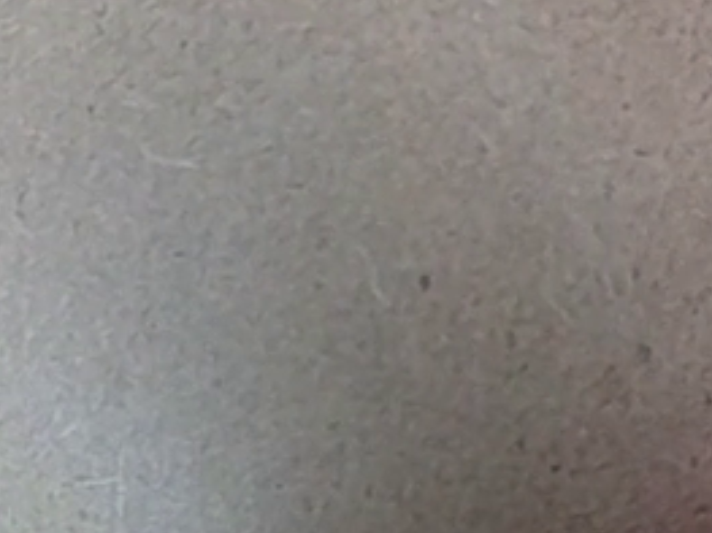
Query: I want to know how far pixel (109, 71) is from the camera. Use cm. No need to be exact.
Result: 9 centimetres
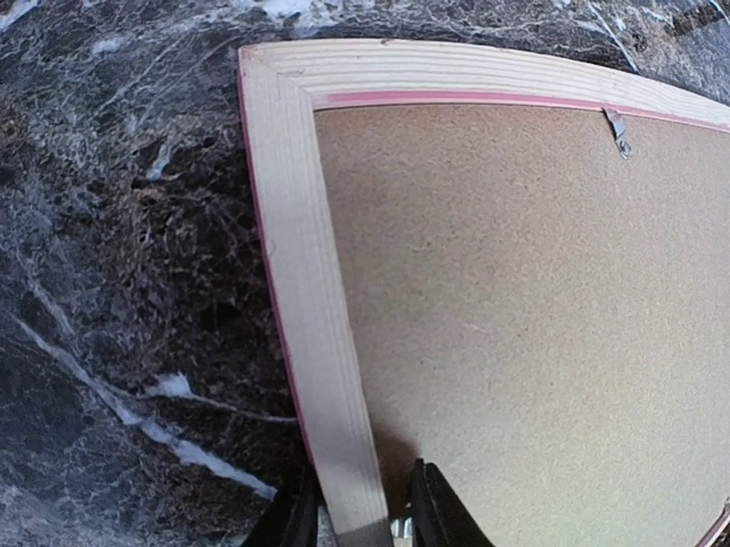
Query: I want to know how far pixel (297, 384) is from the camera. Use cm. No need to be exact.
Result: 9 centimetres
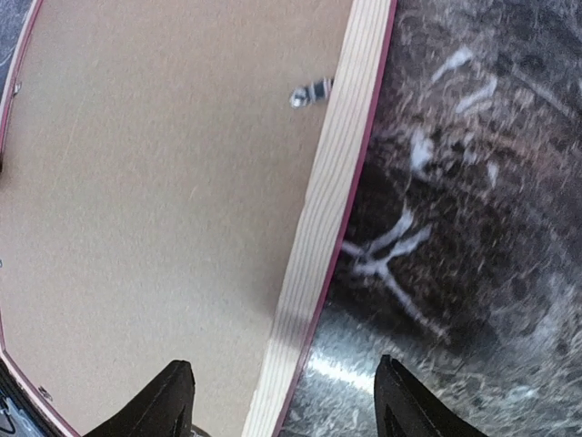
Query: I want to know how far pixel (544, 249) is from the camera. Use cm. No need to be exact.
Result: 9 centimetres
